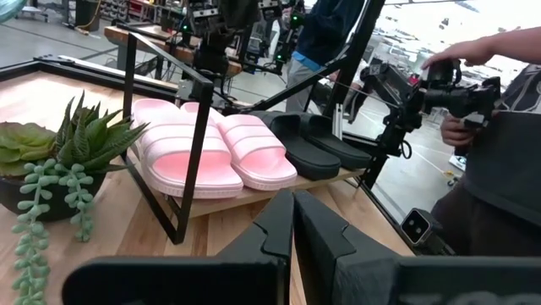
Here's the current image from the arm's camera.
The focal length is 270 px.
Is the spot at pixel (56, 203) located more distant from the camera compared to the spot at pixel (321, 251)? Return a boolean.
true
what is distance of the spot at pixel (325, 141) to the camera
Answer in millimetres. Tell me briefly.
Roughly 546 millimeters.
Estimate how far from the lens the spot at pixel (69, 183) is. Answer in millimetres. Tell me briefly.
Estimated at 251 millimeters.
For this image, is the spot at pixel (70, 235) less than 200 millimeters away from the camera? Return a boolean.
false
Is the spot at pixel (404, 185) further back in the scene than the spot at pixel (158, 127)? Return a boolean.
true
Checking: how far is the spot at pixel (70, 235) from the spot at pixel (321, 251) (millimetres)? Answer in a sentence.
They're about 307 millimeters apart.
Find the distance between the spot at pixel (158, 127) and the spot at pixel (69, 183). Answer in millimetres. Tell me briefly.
109 millimeters
